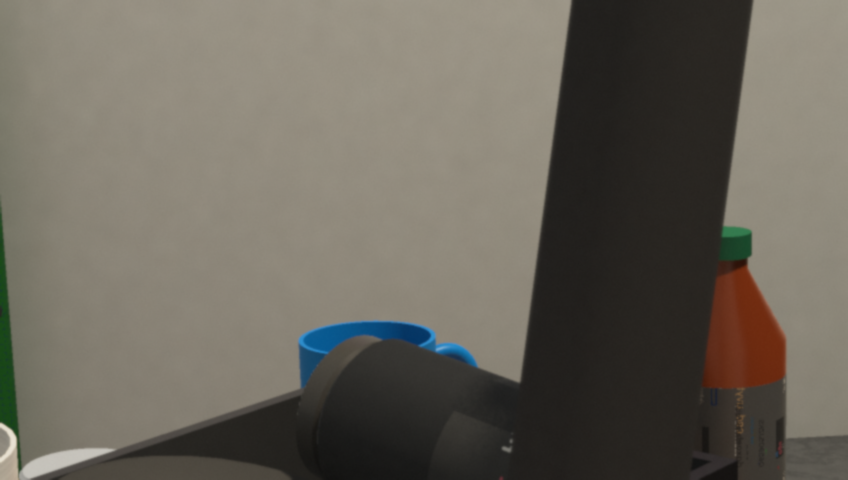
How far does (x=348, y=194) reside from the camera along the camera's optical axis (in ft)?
13.506

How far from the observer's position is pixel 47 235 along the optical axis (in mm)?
4089

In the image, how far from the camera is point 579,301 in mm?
531

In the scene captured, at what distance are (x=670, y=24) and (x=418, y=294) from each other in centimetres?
364.8

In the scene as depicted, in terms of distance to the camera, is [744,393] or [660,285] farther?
[744,393]

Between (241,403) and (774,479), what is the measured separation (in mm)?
3190

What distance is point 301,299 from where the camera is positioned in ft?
13.632

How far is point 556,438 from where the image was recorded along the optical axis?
53.2cm

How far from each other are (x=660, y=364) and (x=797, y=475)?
11.872 feet

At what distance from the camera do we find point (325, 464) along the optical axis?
928mm

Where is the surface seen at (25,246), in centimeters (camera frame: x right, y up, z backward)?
(-84.2, -1.4, -409.0)

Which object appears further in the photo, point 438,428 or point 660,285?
point 438,428

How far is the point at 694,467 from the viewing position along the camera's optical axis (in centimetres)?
92.3

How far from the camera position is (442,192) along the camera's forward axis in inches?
162.60

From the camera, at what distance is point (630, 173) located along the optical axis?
528mm

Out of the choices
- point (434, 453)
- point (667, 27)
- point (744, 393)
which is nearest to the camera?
point (667, 27)

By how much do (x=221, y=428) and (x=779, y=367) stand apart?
30.4cm

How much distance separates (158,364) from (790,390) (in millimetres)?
1387

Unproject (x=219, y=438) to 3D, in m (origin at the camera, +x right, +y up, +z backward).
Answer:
(-0.106, -0.103, -1.006)

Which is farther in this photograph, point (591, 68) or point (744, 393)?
point (744, 393)

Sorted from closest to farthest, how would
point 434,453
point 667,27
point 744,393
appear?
point 667,27 → point 434,453 → point 744,393

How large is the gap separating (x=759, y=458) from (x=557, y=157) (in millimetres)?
549

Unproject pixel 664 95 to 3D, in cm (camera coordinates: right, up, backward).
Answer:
(6.6, 3.9, -52.8)
